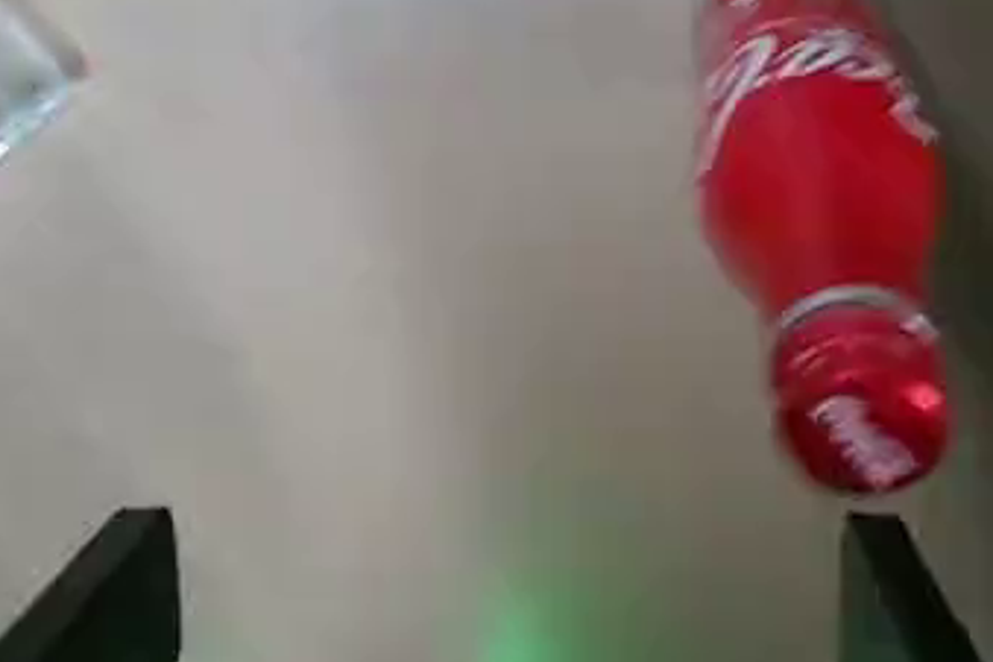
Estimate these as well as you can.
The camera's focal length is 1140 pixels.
Q1. Is it left or right that the slim red bottle located at [815, 153] needs to move in order to be horizontally centred in the image?
A1. Left

Q2. Quick one: the cap located at [859, 402] narrower than 0.4 in?
A2. No

Q3. For moving the slim red bottle located at [815, 153] to the cap located at [859, 402], state the direction in the image: up or down.
A3. Down

